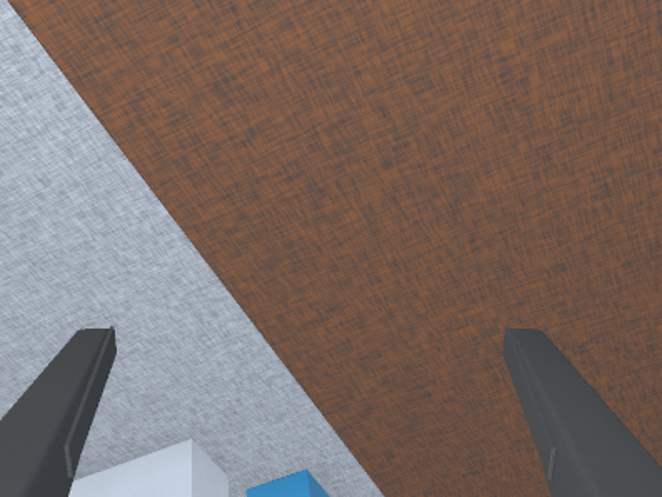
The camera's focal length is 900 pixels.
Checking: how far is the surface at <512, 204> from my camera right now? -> 0.564 metres
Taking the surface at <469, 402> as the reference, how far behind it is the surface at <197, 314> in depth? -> 0.905 metres
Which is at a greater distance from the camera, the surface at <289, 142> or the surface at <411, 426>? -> the surface at <411, 426>
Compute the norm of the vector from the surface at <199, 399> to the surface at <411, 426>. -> 1.114 metres
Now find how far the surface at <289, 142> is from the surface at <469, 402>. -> 0.287 metres
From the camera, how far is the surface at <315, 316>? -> 0.613 metres
